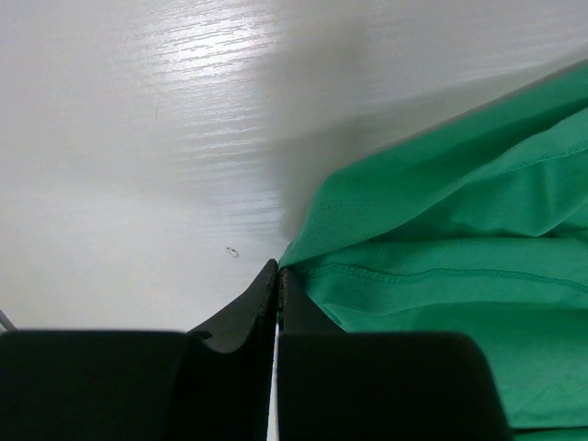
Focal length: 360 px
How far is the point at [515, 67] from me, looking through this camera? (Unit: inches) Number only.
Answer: 5.1
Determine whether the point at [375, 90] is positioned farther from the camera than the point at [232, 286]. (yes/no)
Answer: no
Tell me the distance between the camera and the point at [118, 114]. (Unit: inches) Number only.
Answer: 5.8
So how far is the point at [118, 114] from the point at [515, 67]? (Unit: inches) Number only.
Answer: 6.0
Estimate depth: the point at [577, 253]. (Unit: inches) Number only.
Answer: 6.0
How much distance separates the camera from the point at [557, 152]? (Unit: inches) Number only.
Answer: 5.3
